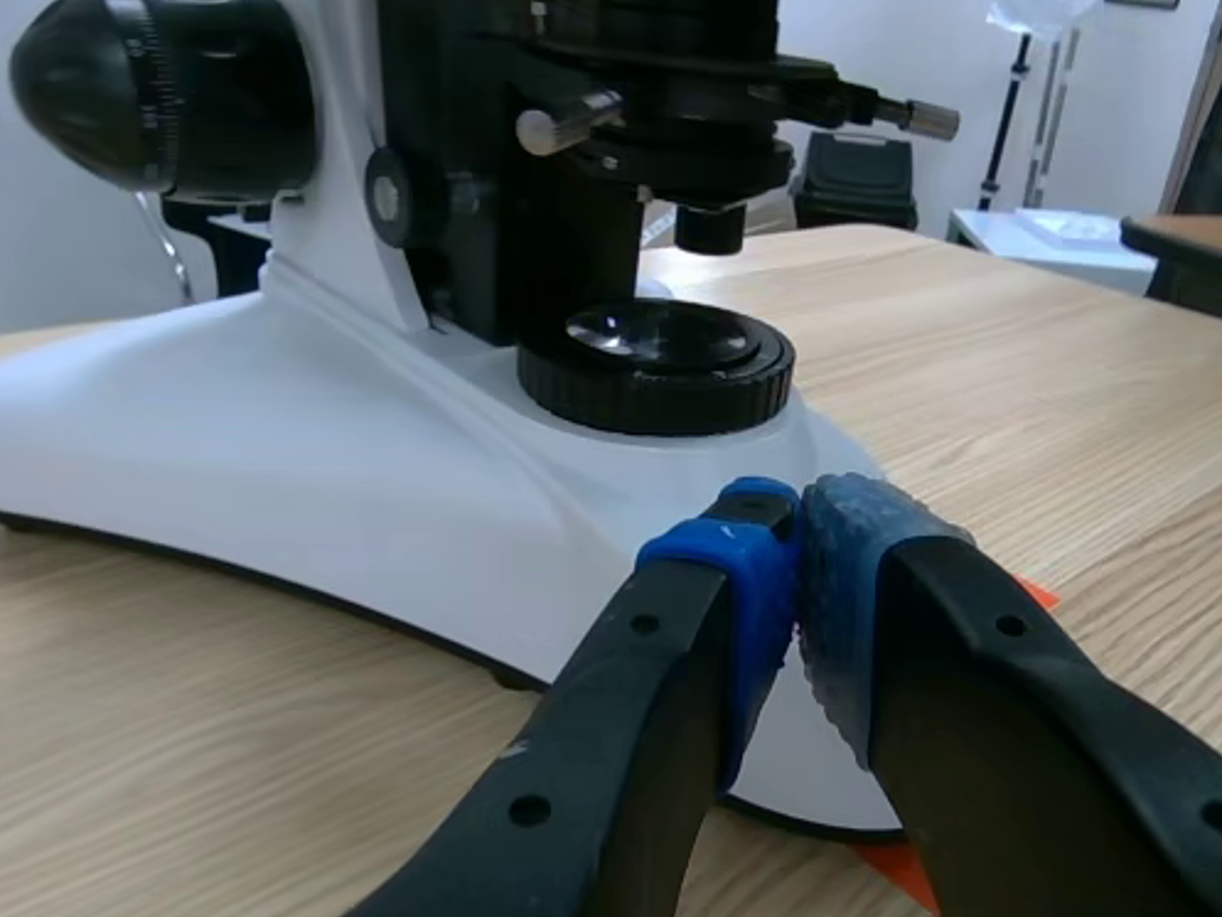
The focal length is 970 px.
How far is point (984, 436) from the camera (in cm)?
41.6
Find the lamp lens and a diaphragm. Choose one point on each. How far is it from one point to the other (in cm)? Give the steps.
Lamp lens: at (655, 355), depth ≈ 20.9 cm
Diaphragm: at (689, 151), depth ≈ 19.1 cm
Difference in the image plane ≈ 3.8 cm
Depth difference = 20.9 − 19.1 = 1.8 cm
Total distance = √(difference in the image plane² + depth difference²) = √(3.8² + 1.8²) = 4.2 cm
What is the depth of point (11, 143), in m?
1.11
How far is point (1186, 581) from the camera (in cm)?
32.0
